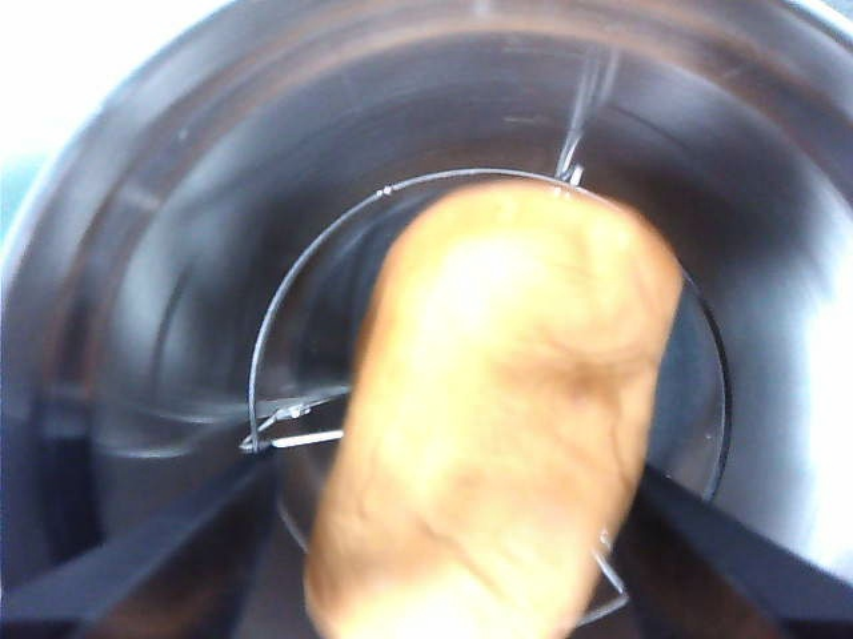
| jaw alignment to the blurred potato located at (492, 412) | right by 0.7 cm, up by 2.6 cm |
